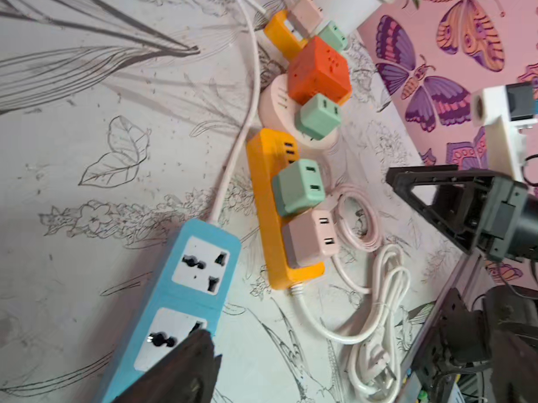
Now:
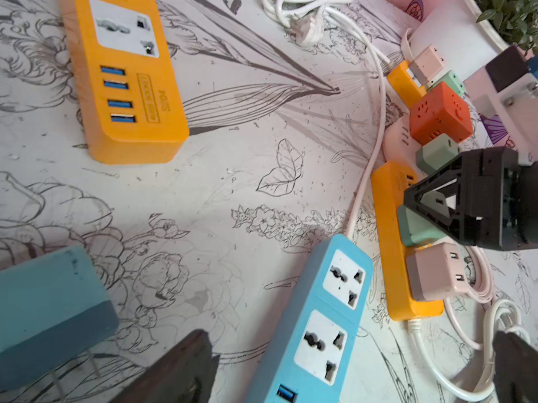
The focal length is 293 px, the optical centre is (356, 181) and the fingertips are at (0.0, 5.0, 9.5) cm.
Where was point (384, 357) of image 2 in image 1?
[265, 326]
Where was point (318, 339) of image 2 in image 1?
[167, 336]
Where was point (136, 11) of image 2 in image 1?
out of view
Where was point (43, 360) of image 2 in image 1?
out of view
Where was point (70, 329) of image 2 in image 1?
out of view
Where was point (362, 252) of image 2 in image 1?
[226, 233]
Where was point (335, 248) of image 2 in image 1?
[188, 235]
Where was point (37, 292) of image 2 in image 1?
out of view
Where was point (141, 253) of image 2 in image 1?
out of view
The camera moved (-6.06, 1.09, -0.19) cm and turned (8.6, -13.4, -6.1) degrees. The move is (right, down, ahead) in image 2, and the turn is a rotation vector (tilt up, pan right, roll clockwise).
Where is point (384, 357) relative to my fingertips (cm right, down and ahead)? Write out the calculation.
In image 1: (265, 326)
Lens distortion: small
Without the rotation = (265, 326) rotated by (-8.6, 13.4, 6.1) degrees = (314, 368)
Parallax in x = 314 - 384 = -70 px
Pixels from centre = 314 - 356 = -42 px
Depth = (focal length * move right - pixels from centre * move ahead) / parallax = (293 * (-6.06) - (-42) * (-0.19)) / (-70) = (-1775.58 - 7.98) / (-70) = -1783.56 / (-70) = 25.5 cm
Right of the camera ≈ 2.5 cm
Down from the camera ≈ 14.3 cm
From the fingertips = (right, down, depth) - fingertips = (2.5, 14.3, 25.5) - (0.0, 5.0, 9.5) = (2.5, 9.3, 16.0) cm
Between the fingers? no
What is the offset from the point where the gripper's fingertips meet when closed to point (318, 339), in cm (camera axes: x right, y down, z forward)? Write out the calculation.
In image 1: (167, 336)
Lens distortion: small
Without the rotation = (167, 336) rotated by (-8.6, 13.4, 6.1) degrees = (225, 356)
Parallax in x = 225 - 318 = -93 px
Pixels from centre = 225 - 356 = -131 px
Depth = (focal length * move right - pixels from centre * move ahead) / parallax = (293 * (-6.06) - (-131) * (-0.19)) / (-93) = (-1775.58 - 24.89) / (-93) = -1800.47 / (-93) = 19.4 cm
Right of the camera ≈ -2.5 cm
Down from the camera ≈ 9.8 cm
From the fingertips = (right, down, depth) - fingertips = (-2.5, 9.8, 19.4) - (0.0, 5.0, 9.5) = (-2.5, 4.8, 9.9) cm
Between the fingers? no
